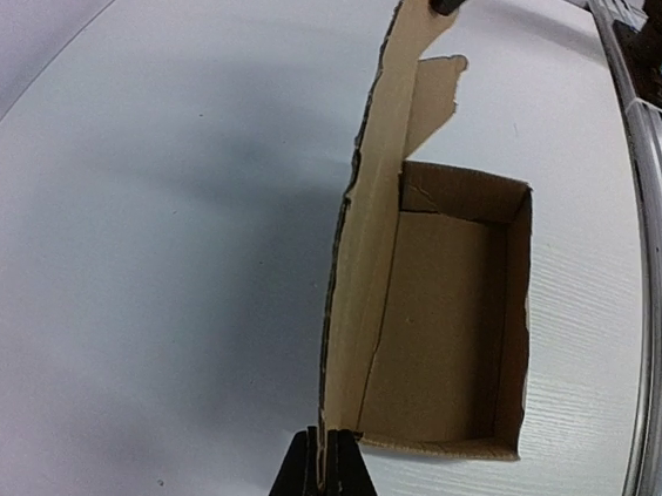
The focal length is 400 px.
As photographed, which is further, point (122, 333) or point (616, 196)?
point (616, 196)

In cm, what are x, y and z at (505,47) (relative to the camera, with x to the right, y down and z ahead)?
(21.4, -24.4, 41.5)

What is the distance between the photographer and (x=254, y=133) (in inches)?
13.28

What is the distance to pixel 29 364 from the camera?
240 millimetres

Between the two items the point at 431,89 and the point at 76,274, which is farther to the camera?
the point at 76,274

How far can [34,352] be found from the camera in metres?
0.245

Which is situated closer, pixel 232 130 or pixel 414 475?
pixel 414 475

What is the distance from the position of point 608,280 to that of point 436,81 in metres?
0.233

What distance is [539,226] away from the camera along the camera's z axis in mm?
309

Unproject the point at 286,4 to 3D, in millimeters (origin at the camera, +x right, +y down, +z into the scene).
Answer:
(-53, -303, 432)

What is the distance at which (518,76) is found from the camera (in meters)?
0.392

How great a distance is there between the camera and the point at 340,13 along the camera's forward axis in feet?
1.395

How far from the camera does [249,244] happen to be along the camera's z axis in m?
0.291

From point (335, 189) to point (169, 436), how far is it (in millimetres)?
220

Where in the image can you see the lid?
[364,263]

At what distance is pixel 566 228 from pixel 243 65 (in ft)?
1.144

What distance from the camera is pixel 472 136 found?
34.6 cm

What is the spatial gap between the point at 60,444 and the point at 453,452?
0.270 meters
